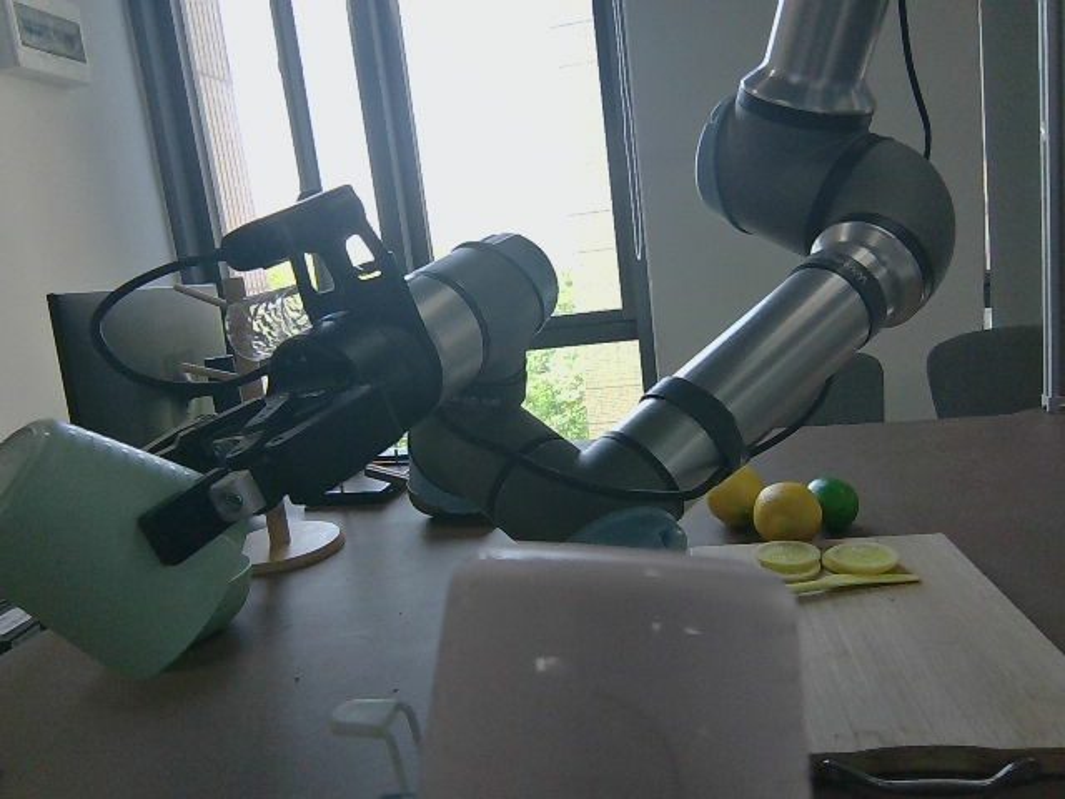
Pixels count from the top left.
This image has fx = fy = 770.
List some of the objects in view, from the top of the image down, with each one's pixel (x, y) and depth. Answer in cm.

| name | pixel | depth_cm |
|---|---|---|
| white electrical box | [39, 39] | 196.4 |
| black chair | [985, 372] | 170.2 |
| green lime | [837, 500] | 79.1 |
| yellow lemon | [733, 500] | 83.7 |
| yellow lemon | [782, 511] | 75.5 |
| lemon slice | [862, 556] | 68.1 |
| lemon slice | [791, 560] | 69.1 |
| yellow knife | [829, 581] | 65.3 |
| wooden cutting board | [939, 673] | 52.0 |

